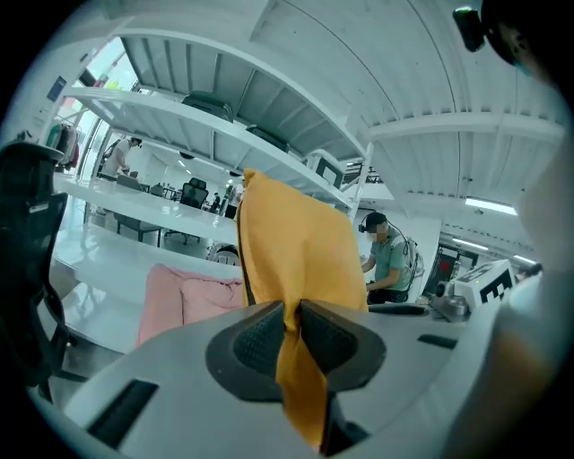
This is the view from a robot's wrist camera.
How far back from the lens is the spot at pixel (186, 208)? Depth: 0.73 m.
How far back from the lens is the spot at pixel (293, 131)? Depth: 0.92 m.
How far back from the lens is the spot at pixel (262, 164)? Depth: 0.75 m.
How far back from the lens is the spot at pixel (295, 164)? Depth: 0.61 m.
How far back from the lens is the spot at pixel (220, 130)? Depth: 0.43 m.
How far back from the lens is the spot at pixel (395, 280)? Depth: 1.00 m.
